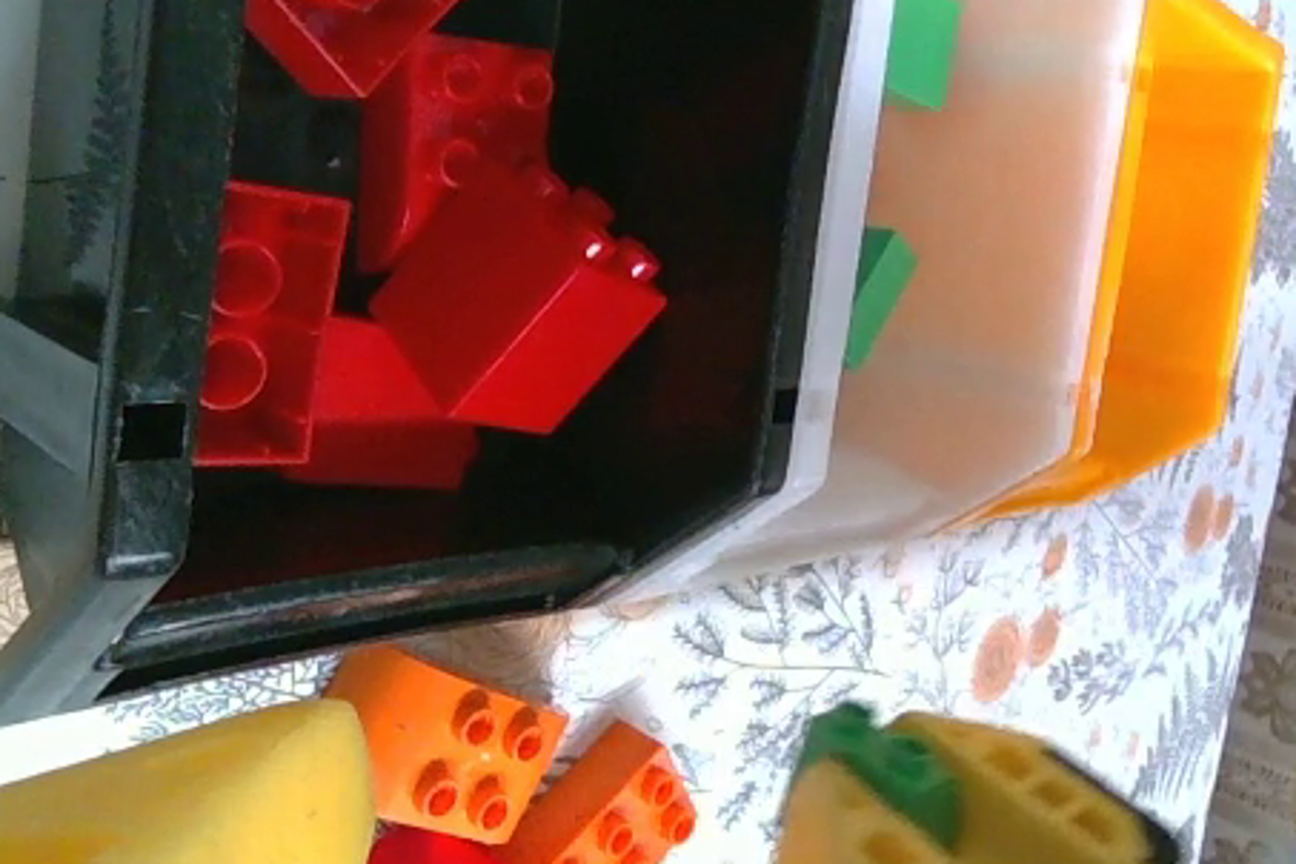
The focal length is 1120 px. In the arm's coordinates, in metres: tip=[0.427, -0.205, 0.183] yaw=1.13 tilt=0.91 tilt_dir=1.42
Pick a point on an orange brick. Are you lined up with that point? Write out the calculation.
Orange brick: pixel (464, 748)
Spot straight below the gripper: (109, 414)
Gap right in the image ≈ 0.053 m
Gap up in the image ≈ -0.086 m
Image right, in the arm's axes = (cos(yaw), sin(yaw)) = (cos(1.13), sin(1.13)) = (0.427, 0.904)
Image up, in the arm's axes = (-sin(yaw), cos(yaw)) = (-0.904, 0.427)
Move = gap right × image right + gap up × image up = 0.053 × (0.427, 0.904) + (-0.086) × (-0.904, 0.427) = (0.100, 0.011) m
Target = tip + move = (0.427, -0.205) + (0.100, 0.011) = (0.527, -0.194) m
Distance to move = √(0.100² + 0.011²) = 0.101 m
Lined up (within 0.02 m)? 0.101 ≥ 0.02, so no
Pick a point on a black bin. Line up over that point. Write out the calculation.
Black bin: pixel (90, 135)
Spot straight below the gripper: (109, 414)
Gap right in the image ≈ -0.003 m
Gap up in the image ≈ 0.049 m
Image right, in the arm's axes = (cos(yaw), sin(yaw)) = (cos(1.13), sin(1.13)) = (0.427, 0.904)
Image up, in the arm's axes = (-sin(yaw), cos(yaw)) = (-0.904, 0.427)
Move = gap right × image right + gap up × image up = -0.003 × (0.427, 0.904) + 0.049 × (-0.904, 0.427) = (-0.046, 0.018) m
Target = tip + move = (0.427, -0.205) + (-0.046, 0.018) = (0.381, -0.187) m
Distance to move = √((-0.046)² + 0.018²) = 0.049 m
Lined up to begin with (within 0.02 m)? 0.049 ≥ 0.02, so no
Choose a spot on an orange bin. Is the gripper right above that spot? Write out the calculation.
Orange bin: pixel (1191, 250)
Spot straight below the gripper: (109, 414)
Gap right in the image ≈ 0.327 m
Gap up in the image ≈ -0.007 m, ignoring height (the point only appears above the landing spot because of the viewpoint)
Image right, in the arm's axes = (cos(yaw), sin(yaw)) = (cos(1.13), sin(1.13)) = (0.427, 0.904)
Image up, in the arm's axes = (-sin(yaw), cos(yaw)) = (-0.904, 0.427)
Move = gap right × image right + gap up × image up = 0.327 × (0.427, 0.904) + (-0.007) × (-0.904, 0.427) = (0.146, 0.293) m
Target = tip + move = (0.427, -0.205) + (0.146, 0.293) = (0.573, 0.088) m
Distance to move = √(0.146² + 0.293²) = 0.327 m
Lined up (within 0.02 m)? 0.327 ≥ 0.02, so no
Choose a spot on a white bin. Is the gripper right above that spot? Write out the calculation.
White bin: pixel (1019, 221)
Spot straight below the gripper: (109, 414)
Gap right in the image ≈ 0.214 m
Gap up in the image ≈ 0.015 m
Image right, in the arm's axes = (cos(yaw), sin(yaw)) = (cos(1.13), sin(1.13)) = (0.427, 0.904)
Image up, in the arm's axes = (-sin(yaw), cos(yaw)) = (-0.904, 0.427)
Move = gap right × image right + gap up × image up = 0.214 × (0.427, 0.904) + 0.015 × (-0.904, 0.427) = (0.078, 0.200) m
Target = tip + move = (0.427, -0.205) + (0.078, 0.200) = (0.505, -0.005) m
Distance to move = √(0.078² + 0.200²) = 0.215 m
Lined up (within 0.02 m)? 0.215 ≥ 0.02, so no
